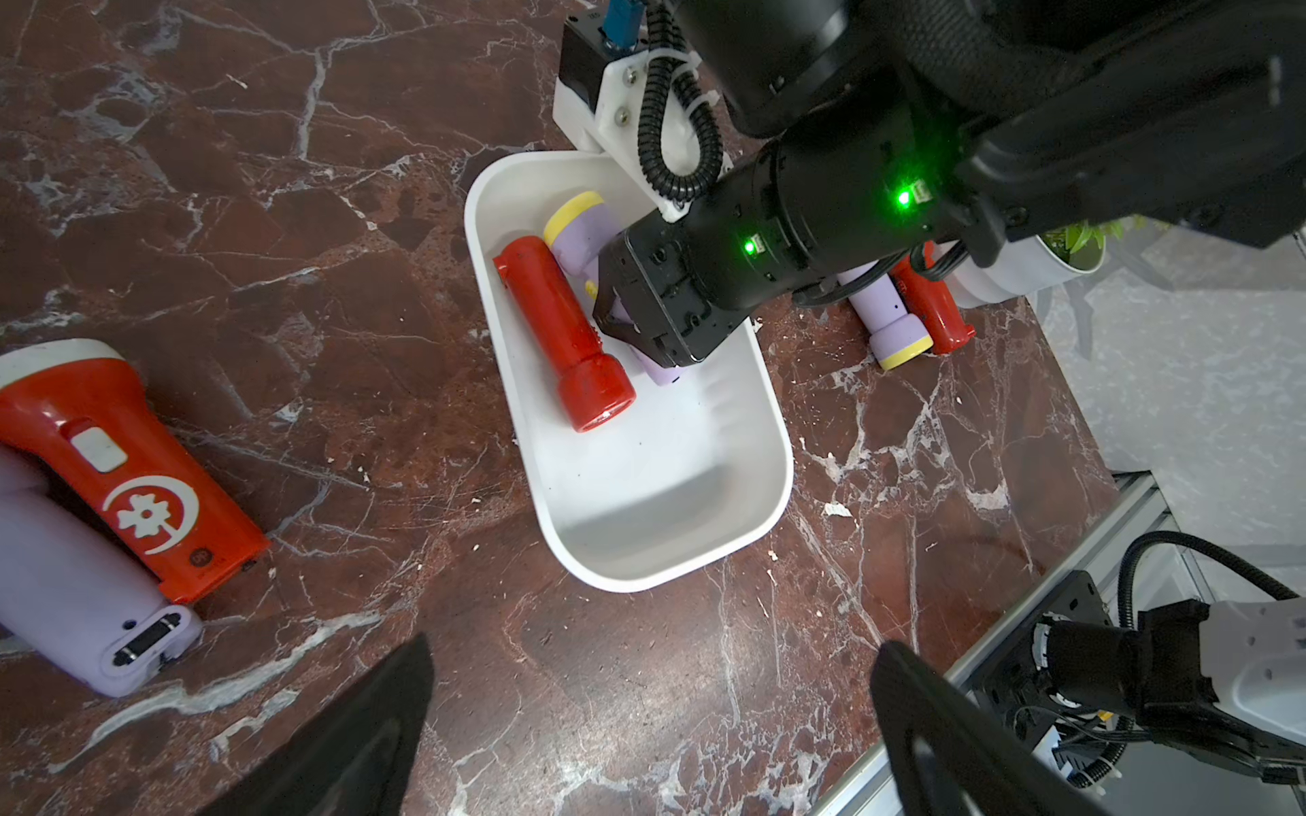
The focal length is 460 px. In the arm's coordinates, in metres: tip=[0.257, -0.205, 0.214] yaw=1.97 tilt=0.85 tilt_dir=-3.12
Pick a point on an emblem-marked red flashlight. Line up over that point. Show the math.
Emblem-marked red flashlight: at (121, 481)
Going straight down, the gripper lands at: (520, 596)
Offset right in the picture ≈ -0.175 m
Offset up in the picture ≈ 0.051 m
Picture right, in the arm's axes = (cos(yaw), sin(yaw)) = (cos(1.97), sin(1.97)) = (-0.389, 0.921)
Picture up, in the arm's axes = (-sin(yaw), cos(yaw)) = (-0.921, -0.389)
Move = offset right × picture right + offset up × picture up = -0.175 × (-0.389, 0.921) + 0.051 × (-0.921, -0.389) = (0.021, -0.181) m
New position = tip + move = (0.257, -0.205) + (0.021, -0.181) = (0.278, -0.386) m
Length of the move = √(0.021² + (-0.181)²) = 0.182 m
Lined up already (within 0.02 m)? 0.182 ≥ 0.02, so no
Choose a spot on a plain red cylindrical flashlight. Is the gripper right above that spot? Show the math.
Plain red cylindrical flashlight: at (566, 332)
Going straight down, the gripper lands at: (520, 596)
Offset right in the picture ≈ 0.012 m
Offset up in the picture ≈ 0.146 m
Picture right, in the arm's axes = (cos(yaw), sin(yaw)) = (cos(1.97), sin(1.97)) = (-0.389, 0.921)
Picture up, in the arm's axes = (-sin(yaw), cos(yaw)) = (-0.921, -0.389)
Move = offset right × picture right + offset up × picture up = 0.012 × (-0.389, 0.921) + 0.146 × (-0.921, -0.389) = (-0.139, -0.046) m
New position = tip + move = (0.257, -0.205) + (-0.139, -0.046) = (0.118, -0.251) m
Length of the move = √((-0.139)² + (-0.046)²) = 0.146 m
Lined up (within 0.02 m)? 0.146 ≥ 0.02, so no
